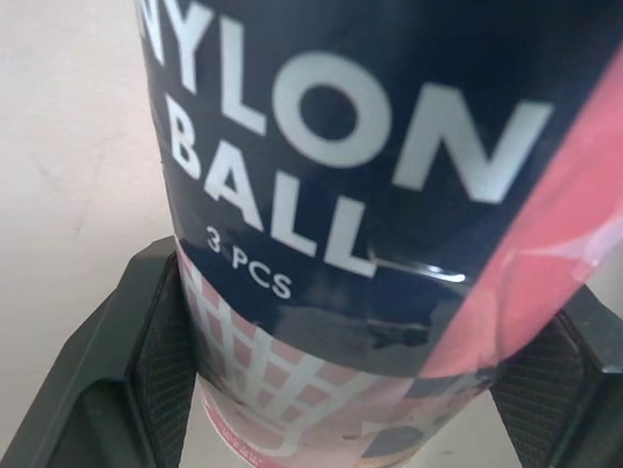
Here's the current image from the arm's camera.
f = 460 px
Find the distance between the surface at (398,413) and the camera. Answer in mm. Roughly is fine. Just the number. 64
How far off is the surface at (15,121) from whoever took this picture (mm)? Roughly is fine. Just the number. 127
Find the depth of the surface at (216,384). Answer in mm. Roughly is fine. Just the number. 73
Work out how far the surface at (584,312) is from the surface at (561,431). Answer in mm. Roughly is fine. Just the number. 17
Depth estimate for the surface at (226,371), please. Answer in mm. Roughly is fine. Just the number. 67
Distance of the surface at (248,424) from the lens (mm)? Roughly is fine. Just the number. 74
